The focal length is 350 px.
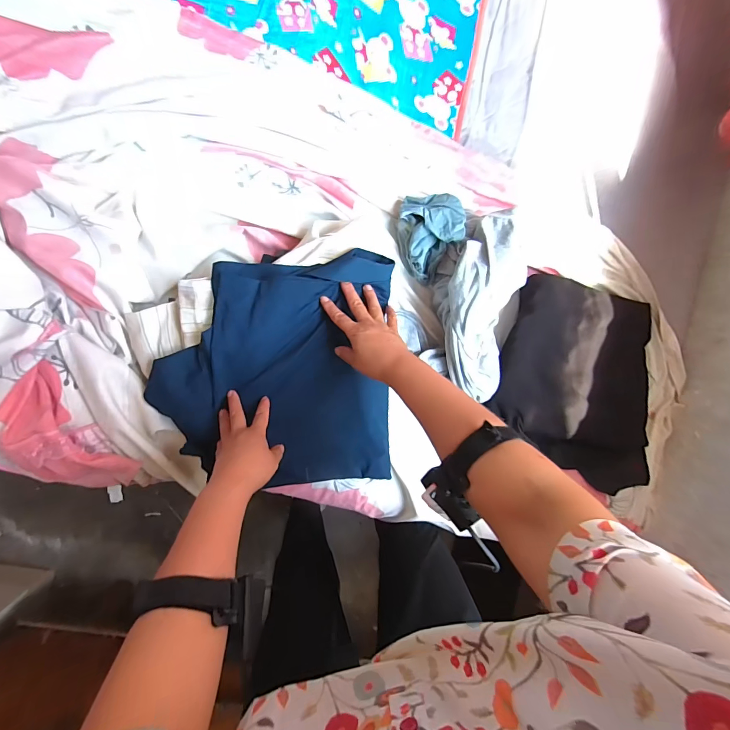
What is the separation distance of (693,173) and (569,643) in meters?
0.882

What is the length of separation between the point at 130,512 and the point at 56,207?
93.6 cm

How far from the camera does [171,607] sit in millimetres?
284

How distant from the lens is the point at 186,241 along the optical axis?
552 mm

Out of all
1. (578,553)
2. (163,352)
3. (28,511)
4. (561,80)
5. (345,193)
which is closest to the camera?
(578,553)

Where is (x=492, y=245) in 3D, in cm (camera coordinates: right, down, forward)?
(19.1, -17.9, 52.8)

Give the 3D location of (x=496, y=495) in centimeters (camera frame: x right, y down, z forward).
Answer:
(11.6, 11.5, 31.1)

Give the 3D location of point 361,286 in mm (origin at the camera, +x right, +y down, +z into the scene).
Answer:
(-5, -117, 531)

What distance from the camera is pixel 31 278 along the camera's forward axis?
1.580 ft

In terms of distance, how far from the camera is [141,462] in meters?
0.559

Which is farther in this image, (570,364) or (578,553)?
(570,364)

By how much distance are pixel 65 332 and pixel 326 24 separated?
24.99 inches

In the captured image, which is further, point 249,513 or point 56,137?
point 249,513

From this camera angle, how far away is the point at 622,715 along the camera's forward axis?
17.0 cm

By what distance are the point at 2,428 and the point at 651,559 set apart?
72.5 cm

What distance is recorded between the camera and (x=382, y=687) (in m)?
0.278

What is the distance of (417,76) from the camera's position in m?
0.613

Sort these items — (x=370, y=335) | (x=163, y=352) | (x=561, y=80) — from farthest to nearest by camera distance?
(x=561, y=80), (x=163, y=352), (x=370, y=335)

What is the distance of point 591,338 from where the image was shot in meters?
0.649

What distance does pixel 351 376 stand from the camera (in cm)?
54.1

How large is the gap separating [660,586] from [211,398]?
504 mm

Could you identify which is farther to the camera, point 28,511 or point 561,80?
point 28,511

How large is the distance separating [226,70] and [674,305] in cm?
96.7
